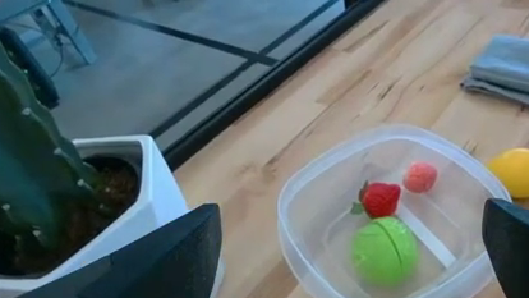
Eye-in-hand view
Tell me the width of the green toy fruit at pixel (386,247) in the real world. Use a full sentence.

To grasp the green toy fruit at pixel (386,247), the gripper must open about 4.9 centimetres.

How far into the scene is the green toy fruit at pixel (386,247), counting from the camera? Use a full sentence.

Along the camera's viewing axis, the green toy fruit at pixel (386,247) is 31.0 centimetres out.

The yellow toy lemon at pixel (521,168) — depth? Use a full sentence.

In this image, the depth of the yellow toy lemon at pixel (521,168) is roughly 35.0 centimetres.

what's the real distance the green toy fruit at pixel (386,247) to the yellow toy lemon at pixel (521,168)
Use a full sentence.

The 3D distance between the green toy fruit at pixel (386,247) and the yellow toy lemon at pixel (521,168) comes to 14.1 centimetres.

